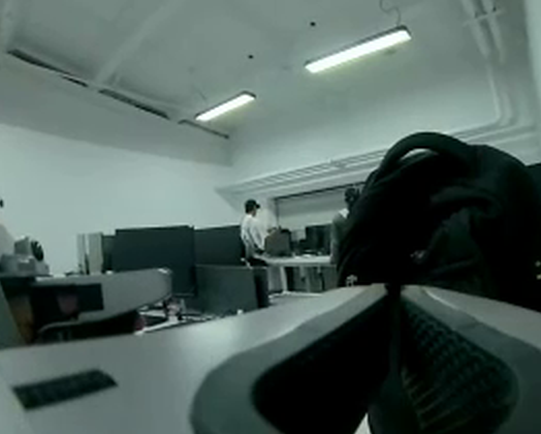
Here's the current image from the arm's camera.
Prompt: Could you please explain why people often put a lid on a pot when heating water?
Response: A lid keeps the heat in, so the water boils faster.

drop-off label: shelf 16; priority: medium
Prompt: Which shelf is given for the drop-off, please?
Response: Shelf 16.

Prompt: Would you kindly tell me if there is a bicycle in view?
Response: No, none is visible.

Prompt: What's the camera's distance to the backpack at pixel (x=453, y=207)?
Response: 1.2 feet

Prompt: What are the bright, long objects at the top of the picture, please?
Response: Ceiling lights.

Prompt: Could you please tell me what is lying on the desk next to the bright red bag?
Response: The bag is black, not red.

